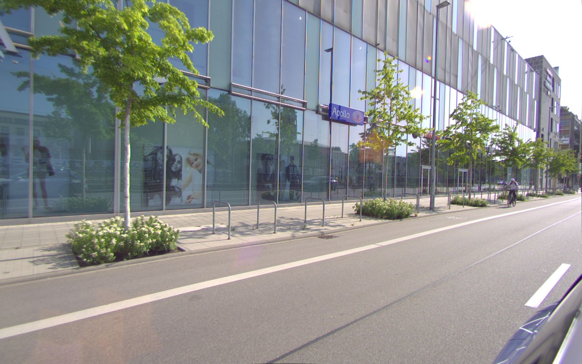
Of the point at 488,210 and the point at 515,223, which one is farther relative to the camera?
the point at 488,210

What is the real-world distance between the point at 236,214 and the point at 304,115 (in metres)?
6.08

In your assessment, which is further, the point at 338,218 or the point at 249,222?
the point at 338,218

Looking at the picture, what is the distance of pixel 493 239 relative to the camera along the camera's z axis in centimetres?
782

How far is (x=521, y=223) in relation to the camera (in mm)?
10680

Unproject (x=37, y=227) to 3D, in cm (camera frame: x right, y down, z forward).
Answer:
(-635, 120, 766)

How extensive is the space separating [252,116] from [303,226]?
5.53 m

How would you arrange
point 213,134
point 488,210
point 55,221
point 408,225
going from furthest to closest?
point 213,134, point 488,210, point 408,225, point 55,221

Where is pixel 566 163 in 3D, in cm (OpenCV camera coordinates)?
(3517, -176, 3793)

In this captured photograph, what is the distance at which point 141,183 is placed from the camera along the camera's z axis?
22076 millimetres

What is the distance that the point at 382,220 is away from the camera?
35.7 feet

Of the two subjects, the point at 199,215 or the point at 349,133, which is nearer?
the point at 199,215

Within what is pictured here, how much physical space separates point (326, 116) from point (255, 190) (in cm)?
1295

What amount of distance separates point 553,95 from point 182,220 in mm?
66168

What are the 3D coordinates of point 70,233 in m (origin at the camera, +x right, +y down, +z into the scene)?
(-4.60, 1.11, 6.38)

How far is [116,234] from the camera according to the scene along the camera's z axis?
6.35 metres

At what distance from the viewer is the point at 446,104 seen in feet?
81.0

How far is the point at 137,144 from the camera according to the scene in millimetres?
9888

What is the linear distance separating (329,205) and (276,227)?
6170 millimetres

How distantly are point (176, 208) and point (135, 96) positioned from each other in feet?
16.7

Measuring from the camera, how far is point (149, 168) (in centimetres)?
1035

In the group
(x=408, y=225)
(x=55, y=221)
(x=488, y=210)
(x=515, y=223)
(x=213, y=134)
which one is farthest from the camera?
(x=213, y=134)

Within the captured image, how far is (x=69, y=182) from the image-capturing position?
17.0 metres
